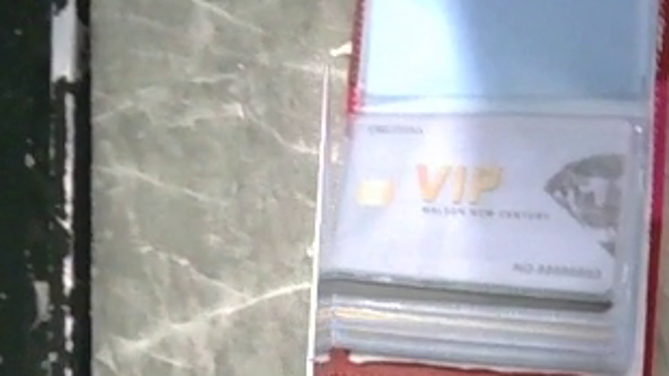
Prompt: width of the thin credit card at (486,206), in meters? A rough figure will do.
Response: ~0.06 meters

